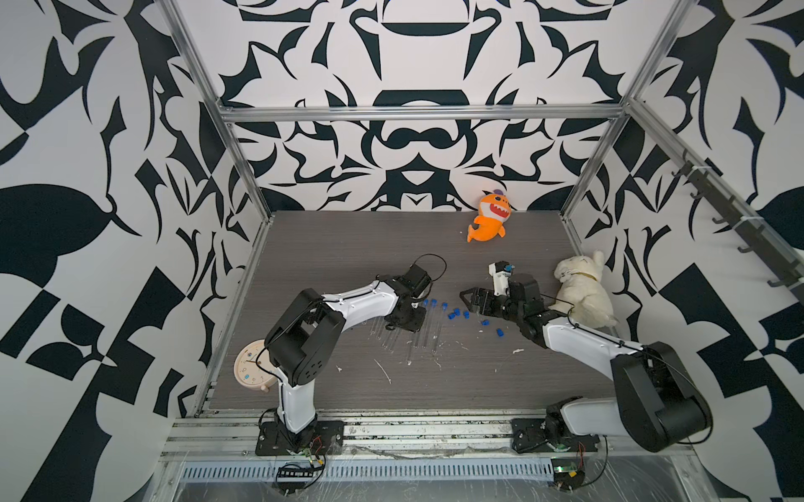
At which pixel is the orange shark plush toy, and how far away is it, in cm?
(494, 209), 114.2 cm
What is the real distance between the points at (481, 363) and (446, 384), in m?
0.116
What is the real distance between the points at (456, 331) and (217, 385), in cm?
66.4
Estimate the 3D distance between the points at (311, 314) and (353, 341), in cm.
41.0
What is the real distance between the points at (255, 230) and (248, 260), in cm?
14.3
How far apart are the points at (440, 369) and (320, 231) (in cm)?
68.9
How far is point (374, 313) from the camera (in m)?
0.602
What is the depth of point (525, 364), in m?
0.871
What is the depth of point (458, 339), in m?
0.915
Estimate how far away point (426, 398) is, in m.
0.817
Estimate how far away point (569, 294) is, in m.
0.887
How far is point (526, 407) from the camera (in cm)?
80.0
